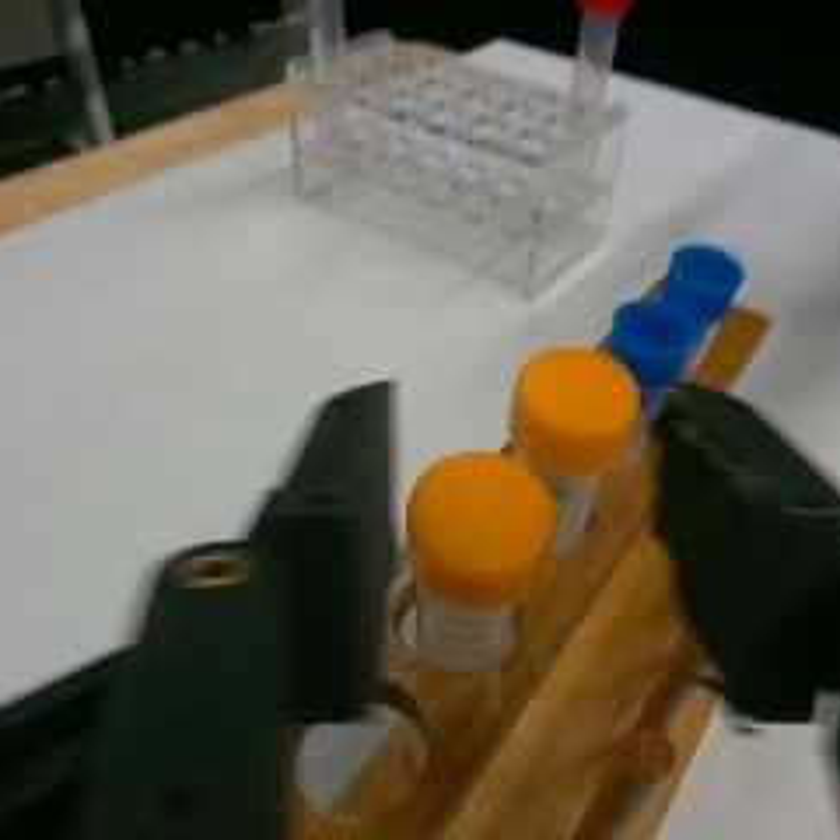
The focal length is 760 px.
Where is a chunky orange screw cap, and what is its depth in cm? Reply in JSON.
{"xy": [481, 516], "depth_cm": 10.4}
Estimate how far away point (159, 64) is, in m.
2.27
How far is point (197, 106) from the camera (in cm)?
205.0
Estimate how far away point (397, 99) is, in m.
0.36
